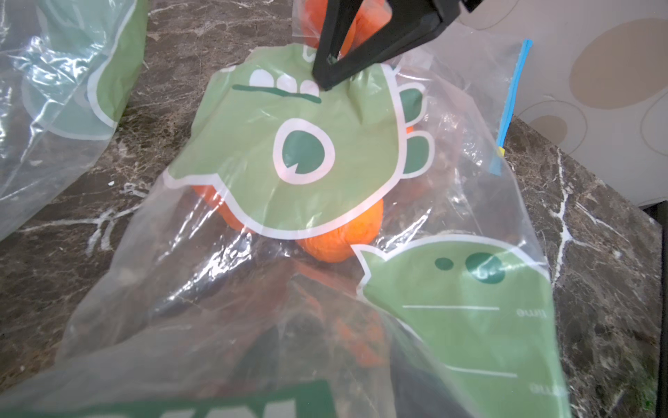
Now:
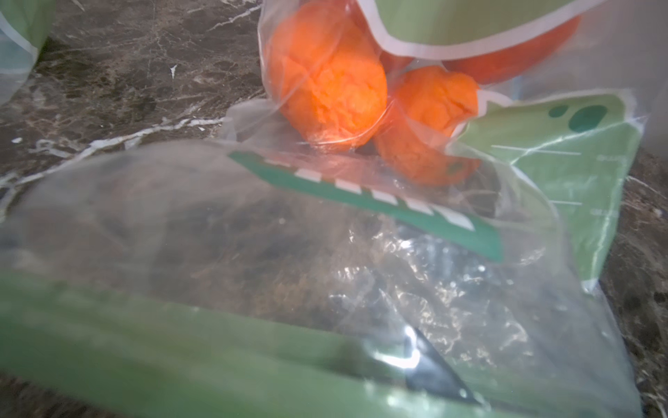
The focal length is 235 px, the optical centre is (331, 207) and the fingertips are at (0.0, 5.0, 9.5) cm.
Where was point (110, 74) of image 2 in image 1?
[170, 126]
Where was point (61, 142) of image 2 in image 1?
[140, 185]
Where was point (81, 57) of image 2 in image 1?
[148, 112]
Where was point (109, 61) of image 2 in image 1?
[169, 115]
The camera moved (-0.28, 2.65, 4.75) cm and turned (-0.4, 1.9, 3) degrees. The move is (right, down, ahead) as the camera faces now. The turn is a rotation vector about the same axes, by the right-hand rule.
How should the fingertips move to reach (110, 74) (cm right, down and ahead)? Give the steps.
Same point in image 1: (170, 126)
Lens distortion: small
Corrected for the turn = (170, 126) rotated by (0.4, -1.9, -3) degrees = (154, 131)
Disparity in y = 131 - 74 = 57 px
Pixels from centre = 131 - 207 = -76 px
Depth = (focal length · move down - pixels from centre · move ahead) / disparity = (235 · 2.65 - (-76) · 4.75) / 57 = (622.75 - (-361)) / 57 = 983.75 / 57 = 17.3 cm
Right of the camera ≈ -16.3 cm
Down from the camera ≈ -9.3 cm
From the fingertips = (right, down, depth) - fingertips = (-16.3, -9.3, 17.3) - (0.0, 5.0, 9.5) = (-16.3, -14.3, 7.8) cm
Is that point where the fingertips would close? no
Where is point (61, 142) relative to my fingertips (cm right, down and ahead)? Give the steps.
Same point in image 1: (140, 185)
Lens distortion: small
Corrected for the turn = (140, 185) rotated by (0.4, -1.9, -3) degrees = (126, 193)
Disparity in x = 126 - 61 = 65 px
Pixels from centre = 126 - 331 = -205 px
Depth = (focal length · move right - pixels from centre · move ahead) / disparity = (235 · (-0.28) - (-205) · 4.75) / 65 = (-65.8 - (-973.75)) / 65 = 907.95 / 65 = 14.0 cm
Right of the camera ≈ -16.2 cm
Down from the camera ≈ -3.6 cm
From the fingertips = (right, down, depth) - fingertips = (-16.2, -3.6, 14.0) - (0.0, 5.0, 9.5) = (-16.2, -8.6, 4.5) cm
Is that point where the fingertips would close? no
